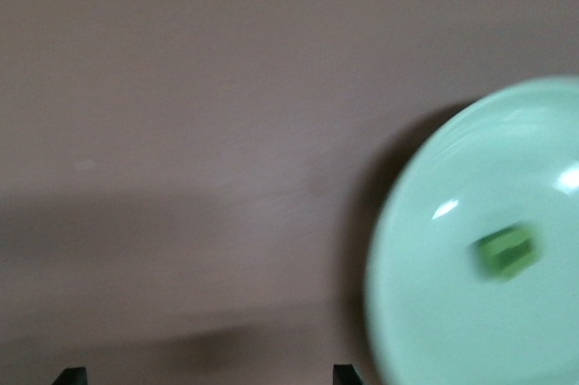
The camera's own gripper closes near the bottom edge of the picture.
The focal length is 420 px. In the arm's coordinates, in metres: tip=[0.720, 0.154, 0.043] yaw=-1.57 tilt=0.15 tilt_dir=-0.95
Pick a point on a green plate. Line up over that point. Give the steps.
Green plate: pixel (429, 370)
Going straight down, the gripper lands at: (204, 337)
Error right in the image ≈ 0.117 m
Error up in the image ≈ -0.022 m
Image right, in the arm's axes = (cos(yaw), sin(yaw)) = (cos(-1.57), sin(-1.57)) = (0.001, -1.000)
Image up, in the arm's axes = (-sin(yaw), cos(yaw)) = (1.000, 0.001)
Move = error right × image right + error up × image up = 0.117 × (0.001, -1.000) + (-0.022) × (1.000, 0.001) = (-0.022, -0.117) m
New position = tip + move = (0.720, 0.154) + (-0.022, -0.117) = (0.698, 0.037) m
Distance to move = √((-0.022)² + (-0.117)²) = 0.119 m
Lined up to begin with (within 0.02 m)? 0.119 ≥ 0.02, so no
